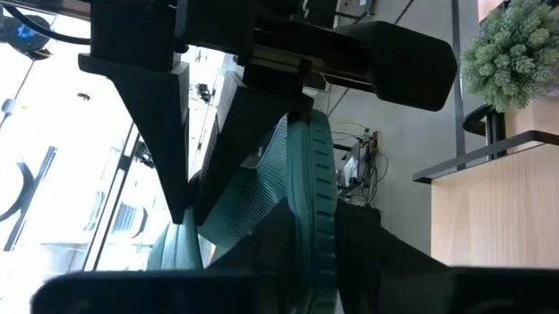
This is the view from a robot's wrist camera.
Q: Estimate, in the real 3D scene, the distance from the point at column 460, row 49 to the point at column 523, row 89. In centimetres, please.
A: around 200.6 centimetres
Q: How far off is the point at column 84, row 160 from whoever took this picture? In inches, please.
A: around 110.6 inches
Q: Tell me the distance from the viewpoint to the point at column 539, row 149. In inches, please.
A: around 11.5 inches
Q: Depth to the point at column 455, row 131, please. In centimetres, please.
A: around 191.4 centimetres
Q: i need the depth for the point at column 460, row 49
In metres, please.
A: around 2.031 metres
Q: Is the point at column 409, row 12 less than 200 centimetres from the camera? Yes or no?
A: no
